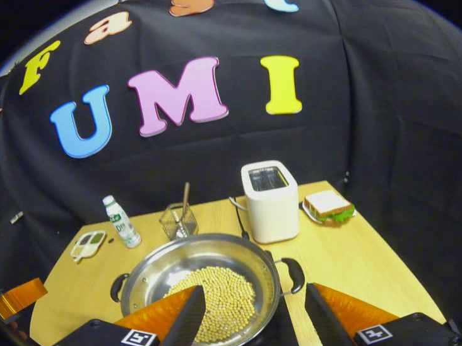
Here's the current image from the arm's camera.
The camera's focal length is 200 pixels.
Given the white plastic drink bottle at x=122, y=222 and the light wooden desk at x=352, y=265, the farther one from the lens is the white plastic drink bottle.
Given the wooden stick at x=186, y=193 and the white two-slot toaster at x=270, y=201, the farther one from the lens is the wooden stick.
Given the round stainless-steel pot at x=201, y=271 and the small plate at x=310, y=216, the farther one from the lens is the small plate.
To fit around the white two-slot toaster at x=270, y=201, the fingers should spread 4.7 inches.
